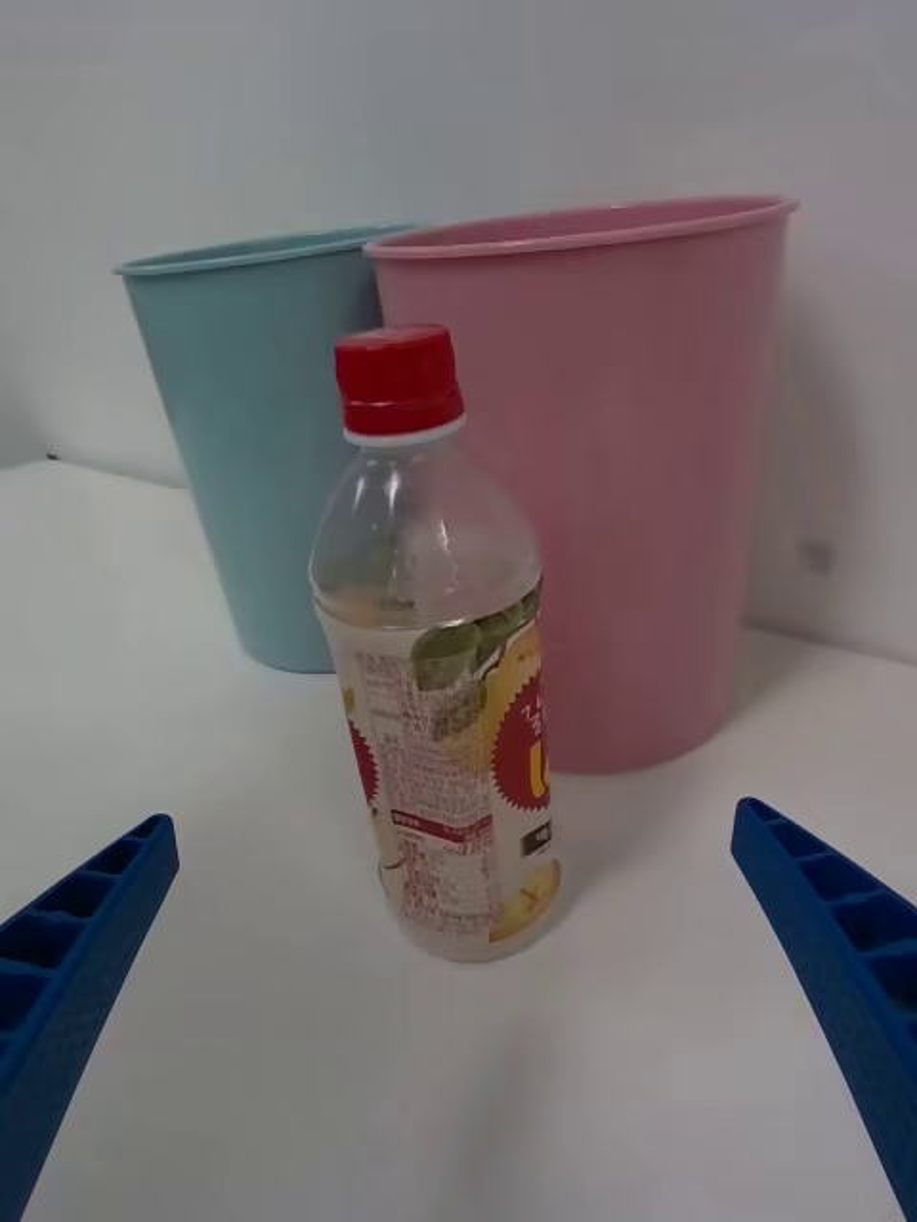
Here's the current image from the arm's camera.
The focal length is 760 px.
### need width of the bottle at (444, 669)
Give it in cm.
around 6.0 centimeters

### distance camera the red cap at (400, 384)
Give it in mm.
around 181 millimeters

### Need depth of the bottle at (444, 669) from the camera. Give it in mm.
around 203 millimeters

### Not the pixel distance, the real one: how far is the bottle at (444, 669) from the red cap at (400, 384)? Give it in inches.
around 2.9 inches

